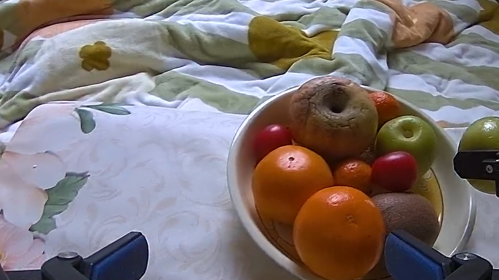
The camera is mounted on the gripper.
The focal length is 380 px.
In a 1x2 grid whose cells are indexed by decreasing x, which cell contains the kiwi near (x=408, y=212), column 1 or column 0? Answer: column 0
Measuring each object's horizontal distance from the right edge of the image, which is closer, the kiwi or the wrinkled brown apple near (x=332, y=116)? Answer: the kiwi
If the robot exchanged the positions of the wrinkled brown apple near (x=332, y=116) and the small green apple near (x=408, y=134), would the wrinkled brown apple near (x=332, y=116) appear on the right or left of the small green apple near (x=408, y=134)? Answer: right
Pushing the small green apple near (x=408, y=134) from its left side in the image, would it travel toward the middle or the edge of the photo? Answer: the edge
